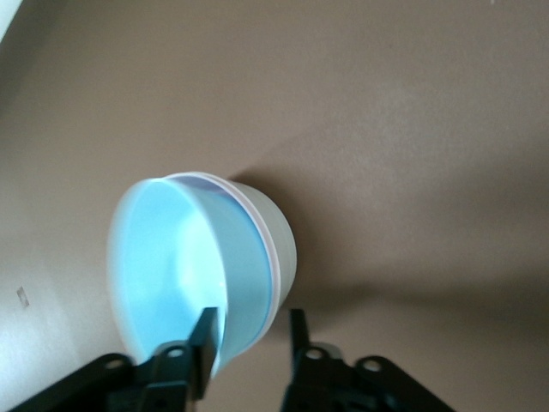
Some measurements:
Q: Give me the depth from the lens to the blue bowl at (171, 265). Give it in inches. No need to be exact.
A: 9
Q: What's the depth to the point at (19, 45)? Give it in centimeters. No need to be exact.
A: 38
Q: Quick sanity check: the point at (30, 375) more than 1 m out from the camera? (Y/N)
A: N
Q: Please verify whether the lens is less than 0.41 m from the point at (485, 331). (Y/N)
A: Y
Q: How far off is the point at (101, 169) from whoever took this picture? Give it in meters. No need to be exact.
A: 0.33
